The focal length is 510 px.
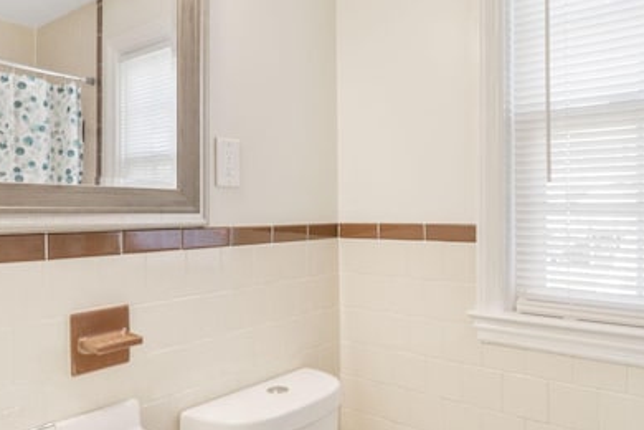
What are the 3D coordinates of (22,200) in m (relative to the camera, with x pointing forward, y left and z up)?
(0.93, 0.57, 0.03)

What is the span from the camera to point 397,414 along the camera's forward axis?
5.42 ft

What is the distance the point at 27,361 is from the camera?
946 millimetres

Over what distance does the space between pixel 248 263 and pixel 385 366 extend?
1.98 ft

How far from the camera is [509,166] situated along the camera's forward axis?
4.75ft

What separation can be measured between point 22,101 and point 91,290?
15.9 inches

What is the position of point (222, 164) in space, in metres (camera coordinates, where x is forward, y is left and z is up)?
(1.32, 0.27, 0.13)

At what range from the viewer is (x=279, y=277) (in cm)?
152

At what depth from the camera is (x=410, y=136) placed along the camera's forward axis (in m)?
1.60

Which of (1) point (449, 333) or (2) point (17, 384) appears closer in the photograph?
(2) point (17, 384)

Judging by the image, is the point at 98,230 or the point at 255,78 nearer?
the point at 98,230

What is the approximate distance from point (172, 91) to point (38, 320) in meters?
0.59

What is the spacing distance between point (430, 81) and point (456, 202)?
38 centimetres

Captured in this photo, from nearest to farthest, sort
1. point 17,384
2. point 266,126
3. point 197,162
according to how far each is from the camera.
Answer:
point 17,384 < point 197,162 < point 266,126

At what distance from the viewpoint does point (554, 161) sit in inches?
55.2

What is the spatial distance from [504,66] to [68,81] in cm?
112

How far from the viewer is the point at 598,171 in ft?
4.42

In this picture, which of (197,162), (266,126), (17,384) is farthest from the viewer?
(266,126)

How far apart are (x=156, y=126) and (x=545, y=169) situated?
1.03 metres

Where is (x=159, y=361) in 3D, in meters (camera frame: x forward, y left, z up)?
(1.19, 0.39, -0.35)

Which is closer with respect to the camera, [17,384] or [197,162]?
[17,384]

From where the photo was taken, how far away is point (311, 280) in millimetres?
1639

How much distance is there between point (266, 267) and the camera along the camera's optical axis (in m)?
1.47
